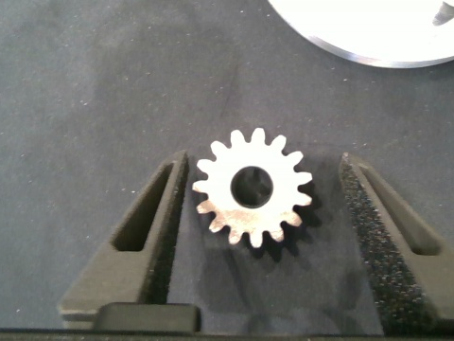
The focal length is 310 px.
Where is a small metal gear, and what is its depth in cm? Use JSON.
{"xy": [255, 219], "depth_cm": 11.1}
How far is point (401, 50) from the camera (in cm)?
12.9
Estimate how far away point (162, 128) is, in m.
0.137
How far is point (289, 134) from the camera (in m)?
0.134
